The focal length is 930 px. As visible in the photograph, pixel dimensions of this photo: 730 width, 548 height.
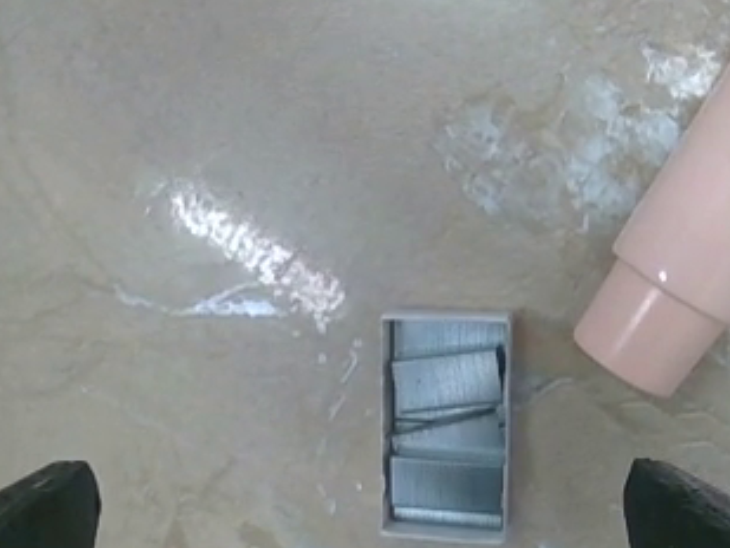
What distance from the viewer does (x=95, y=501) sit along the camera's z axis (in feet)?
0.498

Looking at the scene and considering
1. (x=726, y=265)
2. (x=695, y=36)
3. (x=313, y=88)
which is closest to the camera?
(x=726, y=265)

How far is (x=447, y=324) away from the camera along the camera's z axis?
0.218m

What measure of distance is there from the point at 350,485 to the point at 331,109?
0.306 ft

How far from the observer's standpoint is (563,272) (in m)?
0.217

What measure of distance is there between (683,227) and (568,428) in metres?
0.059

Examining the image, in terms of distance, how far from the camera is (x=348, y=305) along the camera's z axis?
0.757 ft

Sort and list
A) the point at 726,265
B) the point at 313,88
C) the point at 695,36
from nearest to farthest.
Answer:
1. the point at 726,265
2. the point at 695,36
3. the point at 313,88

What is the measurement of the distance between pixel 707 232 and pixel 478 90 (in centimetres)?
6.5

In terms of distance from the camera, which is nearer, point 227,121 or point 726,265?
point 726,265

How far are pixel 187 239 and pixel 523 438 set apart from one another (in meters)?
0.098

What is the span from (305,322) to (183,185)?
0.155ft

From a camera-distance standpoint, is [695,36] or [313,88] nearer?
[695,36]

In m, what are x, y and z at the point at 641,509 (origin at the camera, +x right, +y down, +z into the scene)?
(0.042, 0.036, 0.139)

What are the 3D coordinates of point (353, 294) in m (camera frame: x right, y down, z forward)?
(-0.003, 0.005, 0.230)

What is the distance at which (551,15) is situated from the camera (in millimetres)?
214

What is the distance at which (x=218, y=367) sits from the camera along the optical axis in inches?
9.50

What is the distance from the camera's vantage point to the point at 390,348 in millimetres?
222

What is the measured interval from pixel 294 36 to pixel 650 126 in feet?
0.283

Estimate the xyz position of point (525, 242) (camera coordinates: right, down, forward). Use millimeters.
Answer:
(37, -7, 218)

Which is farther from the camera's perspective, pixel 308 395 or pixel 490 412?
pixel 308 395

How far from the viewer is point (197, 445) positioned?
0.245m

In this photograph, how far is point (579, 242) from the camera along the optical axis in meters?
0.215
